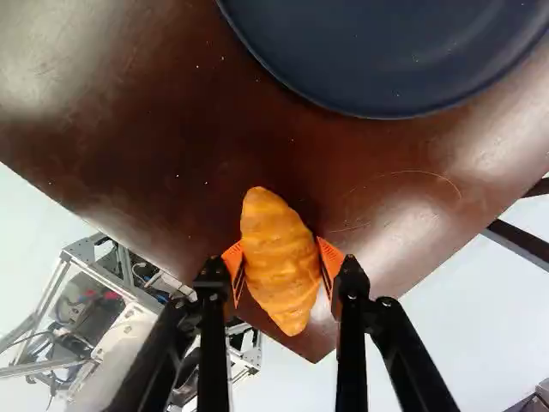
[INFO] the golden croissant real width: 5.8 centimeters
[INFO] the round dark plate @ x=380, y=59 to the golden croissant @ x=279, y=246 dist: 15.1 centimeters
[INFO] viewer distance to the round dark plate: 14.2 centimeters
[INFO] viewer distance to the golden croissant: 15.2 centimeters
